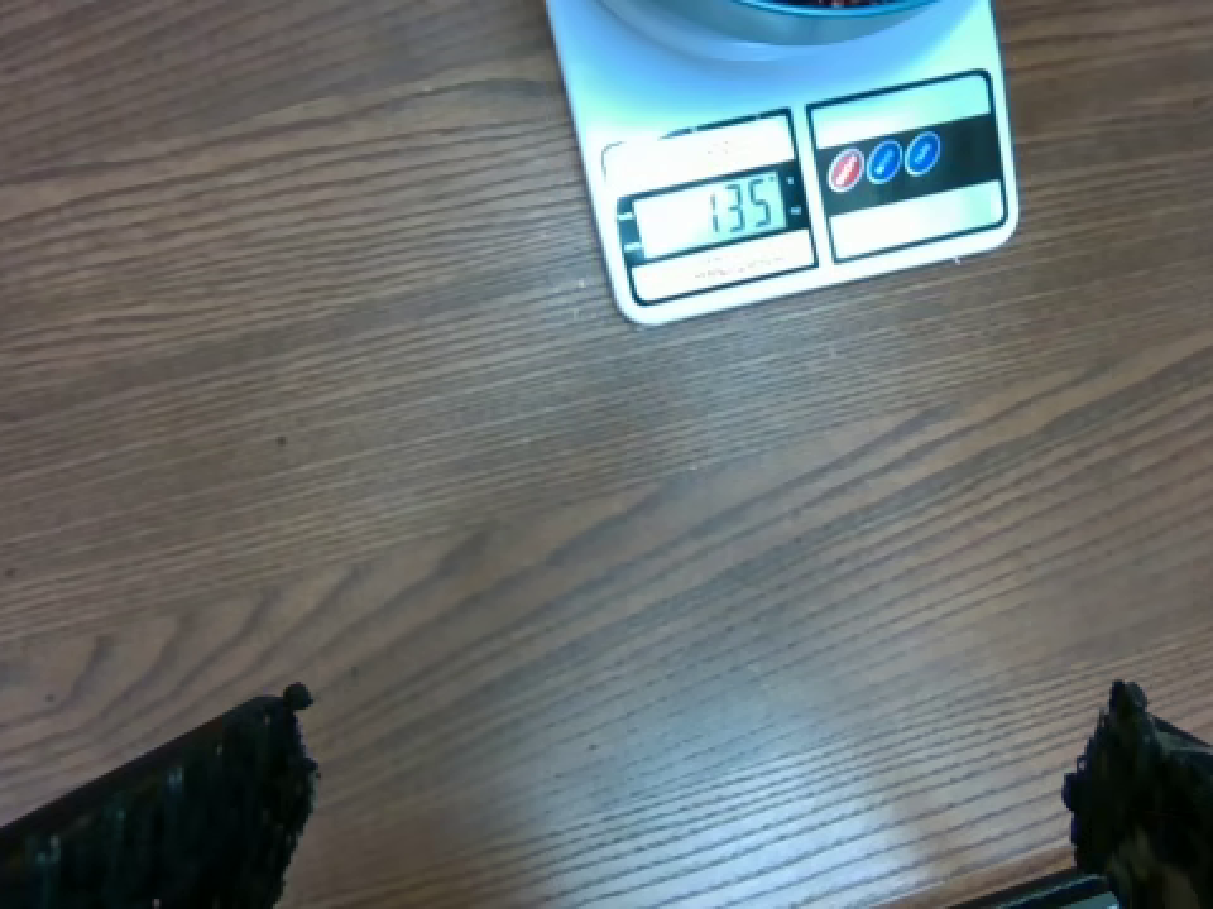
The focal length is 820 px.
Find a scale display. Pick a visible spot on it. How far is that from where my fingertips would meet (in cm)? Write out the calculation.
Where the fingertips would meet: pixel (701, 746), depth ≈ 9.5 cm
Scale display: pixel (734, 210), depth ≈ 29.2 cm
Ahead = object depth − fingertip depth = 29.2 − 9.5 = 19.7 cm
Right of the fingertips ≈ 1.0 cm
Down from the fingertips ≈ -12.1 cm
Straight-line distance = √(ahead² + right² + down²) = √(19.7² + 1.0² + (-12.1)²) = 23.1 cm
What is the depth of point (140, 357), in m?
0.29
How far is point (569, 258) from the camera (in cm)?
30.4
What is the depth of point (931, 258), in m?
0.30
